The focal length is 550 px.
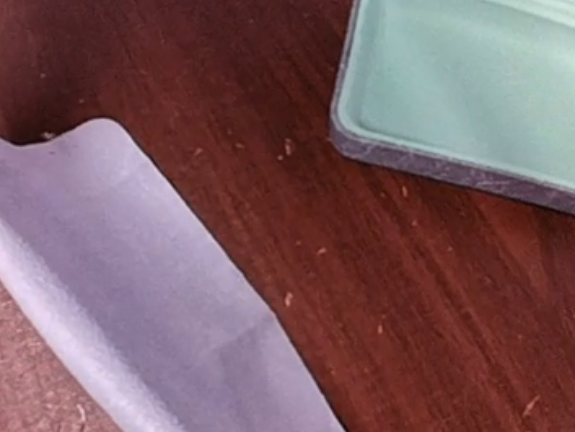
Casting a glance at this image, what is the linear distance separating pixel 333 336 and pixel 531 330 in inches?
2.27

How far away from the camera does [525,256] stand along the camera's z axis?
0.15 meters

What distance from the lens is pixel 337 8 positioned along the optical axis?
0.18 metres

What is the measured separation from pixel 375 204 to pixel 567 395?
0.259 feet

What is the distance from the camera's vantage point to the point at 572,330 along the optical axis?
145mm

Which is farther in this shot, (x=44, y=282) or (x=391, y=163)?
(x=391, y=163)

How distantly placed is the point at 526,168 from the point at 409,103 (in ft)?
0.13

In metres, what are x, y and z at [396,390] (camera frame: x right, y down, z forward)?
(0.029, 0.046, 0.140)

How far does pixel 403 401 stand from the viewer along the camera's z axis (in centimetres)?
13.9

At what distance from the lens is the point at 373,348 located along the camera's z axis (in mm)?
144

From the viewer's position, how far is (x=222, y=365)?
0.441 feet

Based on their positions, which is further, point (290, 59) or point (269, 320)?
point (290, 59)

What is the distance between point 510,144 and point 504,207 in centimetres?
2.0

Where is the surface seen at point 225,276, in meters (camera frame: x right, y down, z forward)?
(-0.017, 0.016, 0.148)

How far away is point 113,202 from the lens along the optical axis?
15.1 centimetres

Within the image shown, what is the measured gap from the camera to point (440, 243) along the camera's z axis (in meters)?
0.15

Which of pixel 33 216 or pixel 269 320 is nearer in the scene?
pixel 33 216
